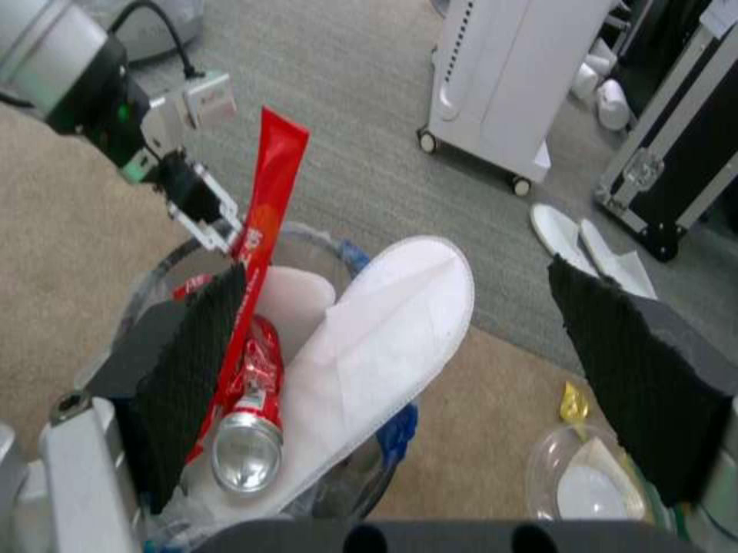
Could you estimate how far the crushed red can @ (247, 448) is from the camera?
0.281 m
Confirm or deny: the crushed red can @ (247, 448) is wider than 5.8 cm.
no
